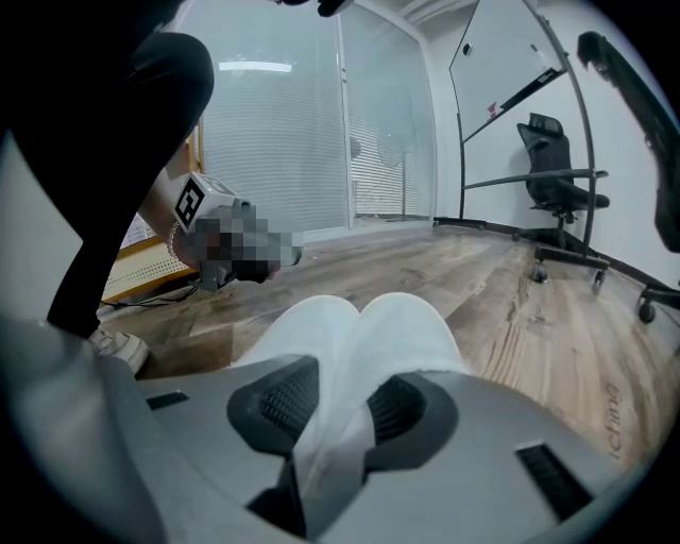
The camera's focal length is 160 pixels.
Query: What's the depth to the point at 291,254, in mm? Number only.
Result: 199
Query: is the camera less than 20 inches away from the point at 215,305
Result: Yes.
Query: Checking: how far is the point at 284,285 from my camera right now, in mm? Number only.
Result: 398
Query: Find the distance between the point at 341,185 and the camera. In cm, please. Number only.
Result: 93.3
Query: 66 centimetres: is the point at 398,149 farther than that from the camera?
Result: Yes.
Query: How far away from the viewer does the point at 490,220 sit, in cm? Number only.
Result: 127.1
